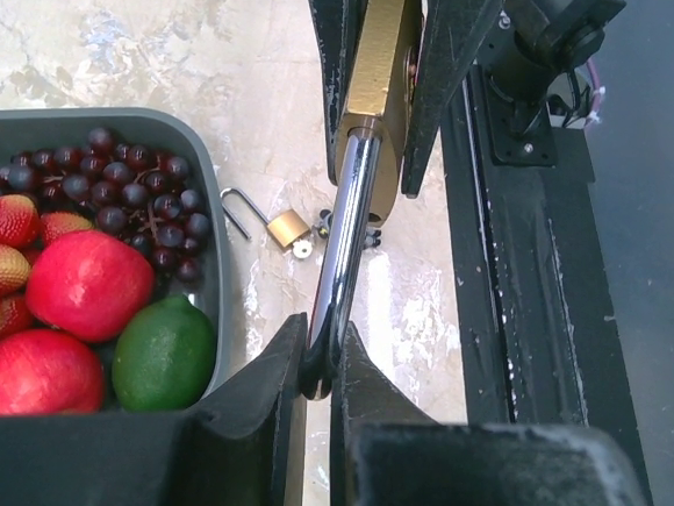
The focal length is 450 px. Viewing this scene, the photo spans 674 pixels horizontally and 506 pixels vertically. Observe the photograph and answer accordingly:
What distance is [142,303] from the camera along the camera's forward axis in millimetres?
323

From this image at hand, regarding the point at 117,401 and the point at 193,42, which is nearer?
the point at 117,401

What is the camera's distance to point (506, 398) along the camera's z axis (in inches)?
15.14

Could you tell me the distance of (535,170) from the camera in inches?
18.19

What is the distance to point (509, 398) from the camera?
383 mm

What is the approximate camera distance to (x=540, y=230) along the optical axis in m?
0.438

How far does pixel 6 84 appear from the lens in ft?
1.372

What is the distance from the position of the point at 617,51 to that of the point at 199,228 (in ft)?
1.749

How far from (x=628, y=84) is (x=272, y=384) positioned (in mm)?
601

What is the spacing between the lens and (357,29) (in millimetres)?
120

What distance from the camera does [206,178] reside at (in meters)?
0.345

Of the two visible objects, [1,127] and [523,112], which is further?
[523,112]

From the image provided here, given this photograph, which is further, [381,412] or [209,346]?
[209,346]

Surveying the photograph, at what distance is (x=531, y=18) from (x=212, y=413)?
0.434m

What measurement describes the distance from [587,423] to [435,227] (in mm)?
213

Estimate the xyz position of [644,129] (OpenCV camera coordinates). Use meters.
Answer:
(0.347, -0.139, 0.498)

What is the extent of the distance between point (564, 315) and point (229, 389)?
396 millimetres

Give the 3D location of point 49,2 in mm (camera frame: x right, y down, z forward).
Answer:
(-288, -250, 456)

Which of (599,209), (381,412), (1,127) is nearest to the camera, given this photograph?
(381,412)

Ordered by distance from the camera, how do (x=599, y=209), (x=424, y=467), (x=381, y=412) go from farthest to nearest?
(x=599, y=209) → (x=381, y=412) → (x=424, y=467)

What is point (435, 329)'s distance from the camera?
0.395 metres

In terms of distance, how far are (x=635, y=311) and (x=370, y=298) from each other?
0.836ft

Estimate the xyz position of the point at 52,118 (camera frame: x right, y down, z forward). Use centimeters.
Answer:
(-21.5, -10.2, 34.3)
